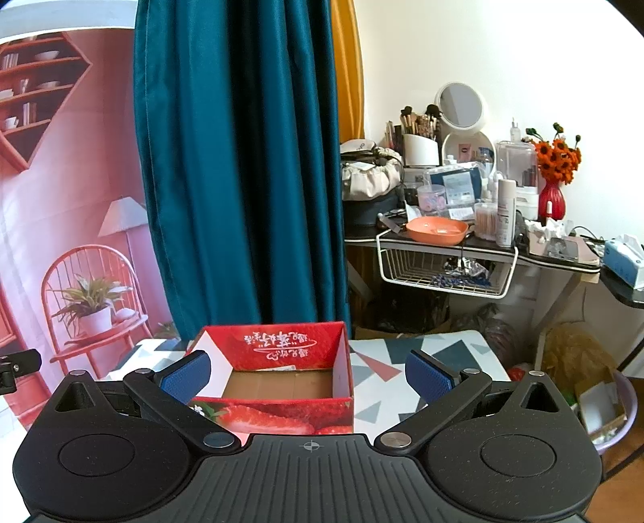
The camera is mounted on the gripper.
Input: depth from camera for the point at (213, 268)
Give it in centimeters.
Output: 69.1 centimeters.
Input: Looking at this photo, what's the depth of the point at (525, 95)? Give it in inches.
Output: Depth: 27.5 inches.
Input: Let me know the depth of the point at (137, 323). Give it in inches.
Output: Estimated at 42.0 inches.
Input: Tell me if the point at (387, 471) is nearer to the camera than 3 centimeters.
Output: nope
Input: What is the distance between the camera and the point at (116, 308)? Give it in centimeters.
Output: It's about 98.3 centimeters away.
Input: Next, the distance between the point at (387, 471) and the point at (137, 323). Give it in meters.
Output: Close to 1.245 meters.
